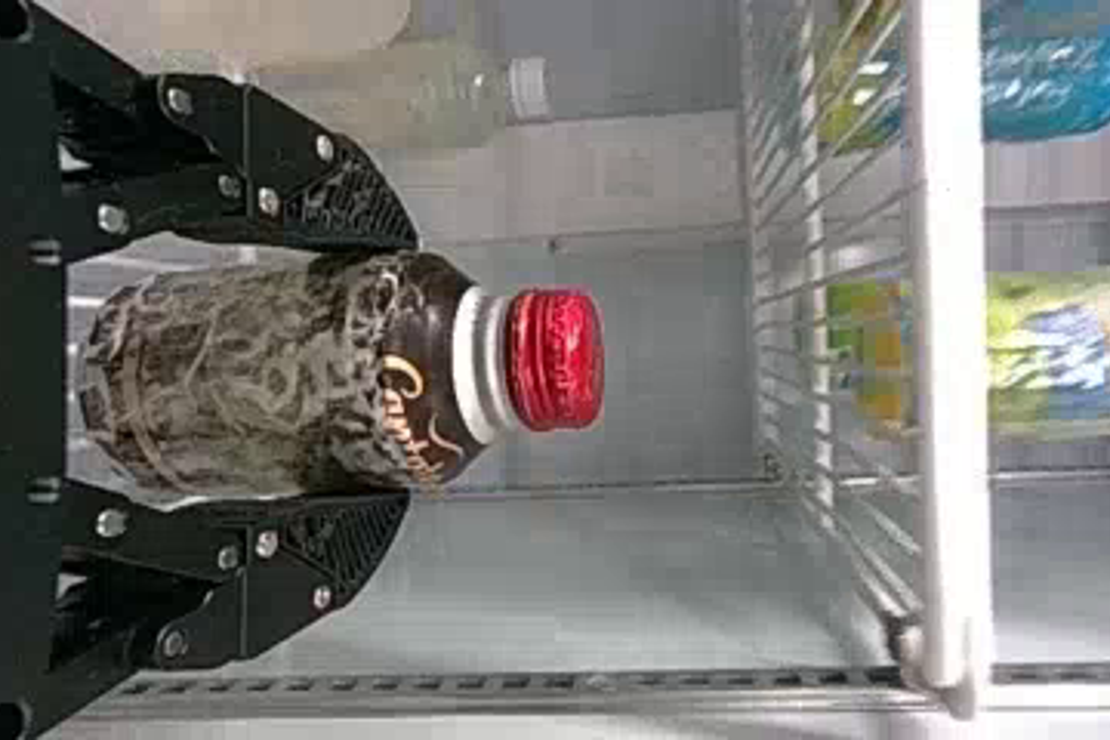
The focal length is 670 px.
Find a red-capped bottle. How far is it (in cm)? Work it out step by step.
Pixel: (331, 374)
Edges: (80, 392), (603, 355)
Apparent span = sqrt((603 - 80)^2 + (392 - 355)^2) = 524 px
Physical span: about 13.8 cm
Depth = focal length * physical span / apparent span = 670 * 13.8 / 524 = 17.6 cm
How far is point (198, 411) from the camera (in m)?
0.17
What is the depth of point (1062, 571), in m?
0.29
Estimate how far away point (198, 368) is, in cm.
17.3
